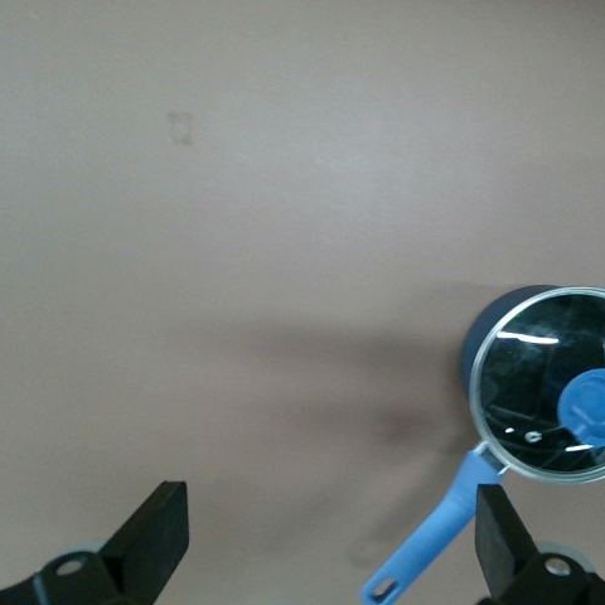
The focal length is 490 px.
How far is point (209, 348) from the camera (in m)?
0.486
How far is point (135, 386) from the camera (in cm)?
49.1
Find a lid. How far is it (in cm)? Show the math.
Pixel: (552, 347)
Edge pixels: (571, 288), (571, 482)
Size in pixels = 482 − 288 = 194 px
Physical size ≈ 17.0 cm
Depth = focal length × physical size ÷ size in pixels = 490 × 17.0 ÷ 194 = 42.9 cm
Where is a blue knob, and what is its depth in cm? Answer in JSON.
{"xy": [600, 406], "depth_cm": 36.7}
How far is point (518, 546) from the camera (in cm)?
11.4
